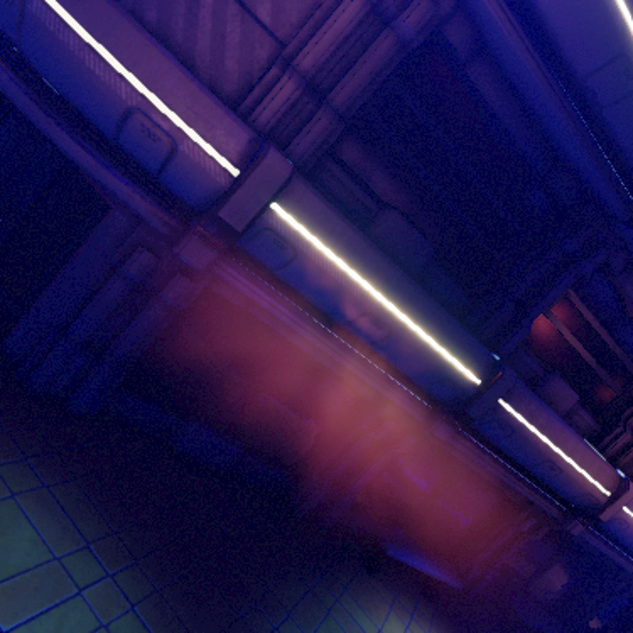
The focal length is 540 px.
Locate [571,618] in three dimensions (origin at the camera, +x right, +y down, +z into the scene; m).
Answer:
(7.22, 8.54, 14.37)

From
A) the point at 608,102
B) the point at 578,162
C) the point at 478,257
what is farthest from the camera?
the point at 478,257

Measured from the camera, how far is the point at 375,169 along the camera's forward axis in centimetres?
807

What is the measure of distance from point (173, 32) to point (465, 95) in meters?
4.04

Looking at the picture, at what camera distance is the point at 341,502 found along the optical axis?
10.1 metres

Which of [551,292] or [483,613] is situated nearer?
[551,292]

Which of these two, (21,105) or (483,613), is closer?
(21,105)

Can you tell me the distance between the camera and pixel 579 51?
681cm

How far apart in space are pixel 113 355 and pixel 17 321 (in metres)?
1.47

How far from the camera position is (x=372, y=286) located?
7.46 meters

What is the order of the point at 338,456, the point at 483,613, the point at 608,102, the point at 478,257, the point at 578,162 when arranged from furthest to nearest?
the point at 483,613 → the point at 338,456 → the point at 478,257 → the point at 578,162 → the point at 608,102

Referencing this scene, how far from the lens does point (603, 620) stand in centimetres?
1581

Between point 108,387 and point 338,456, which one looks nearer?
point 108,387

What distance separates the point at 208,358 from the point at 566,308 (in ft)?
21.9

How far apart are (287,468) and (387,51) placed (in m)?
7.15

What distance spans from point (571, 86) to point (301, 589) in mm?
8453

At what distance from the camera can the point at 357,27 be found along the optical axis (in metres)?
6.88

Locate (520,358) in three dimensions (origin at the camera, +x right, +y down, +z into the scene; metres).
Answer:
(3.95, 0.82, 10.03)

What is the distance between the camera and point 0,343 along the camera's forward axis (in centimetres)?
812

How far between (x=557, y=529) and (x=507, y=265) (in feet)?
25.0

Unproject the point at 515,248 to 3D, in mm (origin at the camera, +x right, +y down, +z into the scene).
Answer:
(3452, -1149, 9052)

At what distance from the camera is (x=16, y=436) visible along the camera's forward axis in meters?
7.00

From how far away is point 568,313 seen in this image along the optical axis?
397 inches
